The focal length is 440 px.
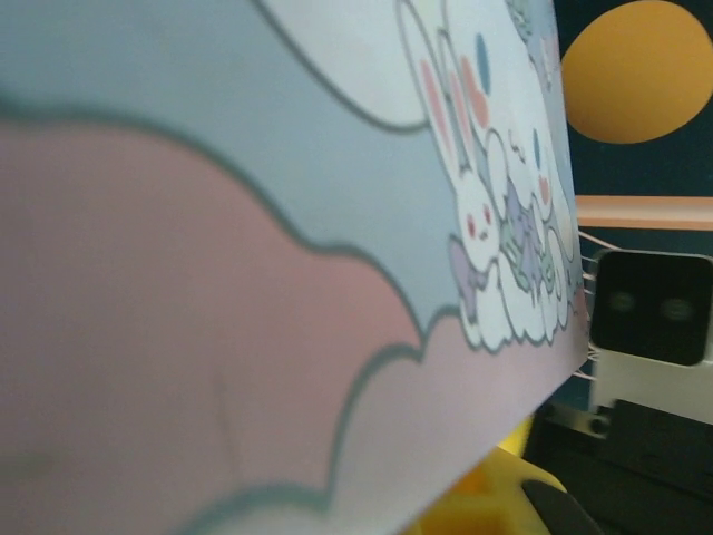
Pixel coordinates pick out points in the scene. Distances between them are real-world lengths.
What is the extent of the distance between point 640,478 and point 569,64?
0.589 m

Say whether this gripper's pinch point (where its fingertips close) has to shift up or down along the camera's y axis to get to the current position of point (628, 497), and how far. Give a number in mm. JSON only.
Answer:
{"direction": "down", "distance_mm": 46}

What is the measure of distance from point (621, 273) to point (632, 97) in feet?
1.700

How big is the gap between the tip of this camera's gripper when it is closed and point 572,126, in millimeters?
625

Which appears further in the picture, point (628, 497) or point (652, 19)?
point (652, 19)

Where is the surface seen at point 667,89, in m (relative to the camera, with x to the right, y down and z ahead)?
(0.398, -0.229, 0.553)

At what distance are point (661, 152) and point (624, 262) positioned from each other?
0.504 metres

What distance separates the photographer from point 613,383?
0.176 metres

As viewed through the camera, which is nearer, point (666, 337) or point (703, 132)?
point (666, 337)

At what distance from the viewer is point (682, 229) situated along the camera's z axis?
56.3 centimetres

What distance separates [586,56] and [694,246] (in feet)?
0.937

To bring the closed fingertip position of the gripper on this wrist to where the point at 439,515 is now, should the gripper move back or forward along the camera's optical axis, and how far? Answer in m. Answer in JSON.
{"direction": "back", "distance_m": 0.036}

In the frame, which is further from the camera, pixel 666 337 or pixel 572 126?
pixel 572 126

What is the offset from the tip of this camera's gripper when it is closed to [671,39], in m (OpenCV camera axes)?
(0.395, -0.323, 0.453)

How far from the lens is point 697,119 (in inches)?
21.49

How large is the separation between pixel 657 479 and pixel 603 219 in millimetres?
520

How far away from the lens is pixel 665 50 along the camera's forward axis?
550 mm

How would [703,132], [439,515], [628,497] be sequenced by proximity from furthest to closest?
[703,132] → [628,497] → [439,515]

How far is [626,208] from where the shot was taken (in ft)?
1.912

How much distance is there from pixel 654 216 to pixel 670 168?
0.063m

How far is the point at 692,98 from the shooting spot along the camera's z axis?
1.789 ft

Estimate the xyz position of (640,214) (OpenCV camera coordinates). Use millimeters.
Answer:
(378, -73, 578)

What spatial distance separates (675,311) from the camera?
0.163 m

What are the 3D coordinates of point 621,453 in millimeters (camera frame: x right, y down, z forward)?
(98, 67, 160)

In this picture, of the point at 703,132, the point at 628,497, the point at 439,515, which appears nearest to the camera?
the point at 439,515

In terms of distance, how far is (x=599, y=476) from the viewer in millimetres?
160

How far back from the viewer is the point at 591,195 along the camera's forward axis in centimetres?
59.6
